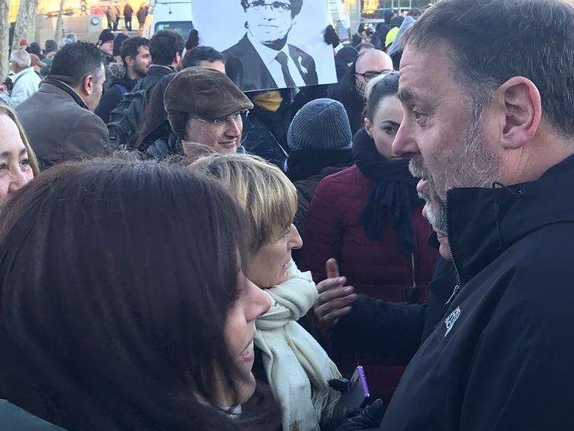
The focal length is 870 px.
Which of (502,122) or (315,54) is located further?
(315,54)

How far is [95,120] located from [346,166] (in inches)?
57.1

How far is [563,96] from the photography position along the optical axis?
180cm

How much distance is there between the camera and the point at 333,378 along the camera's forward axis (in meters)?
2.65

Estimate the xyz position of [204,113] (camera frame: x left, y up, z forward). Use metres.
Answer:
(0.40, 0.49, 4.18)

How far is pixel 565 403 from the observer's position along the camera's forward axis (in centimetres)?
149

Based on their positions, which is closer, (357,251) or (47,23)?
(357,251)

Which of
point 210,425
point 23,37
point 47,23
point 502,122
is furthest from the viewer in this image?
point 47,23

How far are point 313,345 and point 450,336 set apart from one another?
39.2 inches

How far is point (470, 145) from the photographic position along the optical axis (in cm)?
189

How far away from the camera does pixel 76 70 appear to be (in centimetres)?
546

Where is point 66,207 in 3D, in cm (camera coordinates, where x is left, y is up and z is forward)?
(34, 1, 131)

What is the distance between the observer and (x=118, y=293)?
125cm

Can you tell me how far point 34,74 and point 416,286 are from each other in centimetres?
652

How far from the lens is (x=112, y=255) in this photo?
4.13 ft

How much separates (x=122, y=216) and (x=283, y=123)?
5.00 m

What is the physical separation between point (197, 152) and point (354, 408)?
1767 millimetres

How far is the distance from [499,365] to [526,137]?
509mm

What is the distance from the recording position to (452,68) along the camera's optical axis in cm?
188

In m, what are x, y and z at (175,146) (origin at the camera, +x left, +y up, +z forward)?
(0.58, 0.35, 4.45)

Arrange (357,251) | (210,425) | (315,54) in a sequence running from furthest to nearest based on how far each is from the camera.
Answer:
(315,54), (357,251), (210,425)

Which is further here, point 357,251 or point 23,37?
point 23,37

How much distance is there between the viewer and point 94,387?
1241 mm
